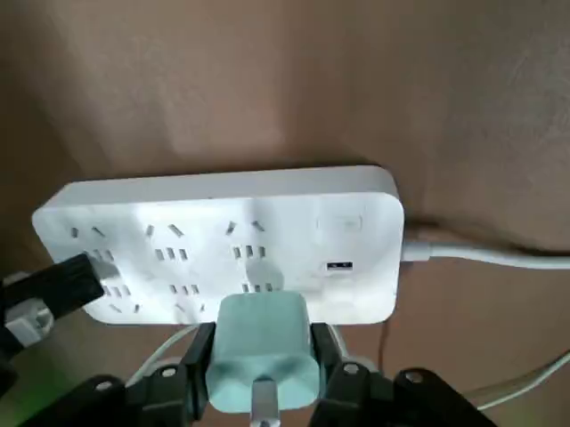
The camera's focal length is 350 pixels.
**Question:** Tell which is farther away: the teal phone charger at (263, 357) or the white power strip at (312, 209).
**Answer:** white power strip

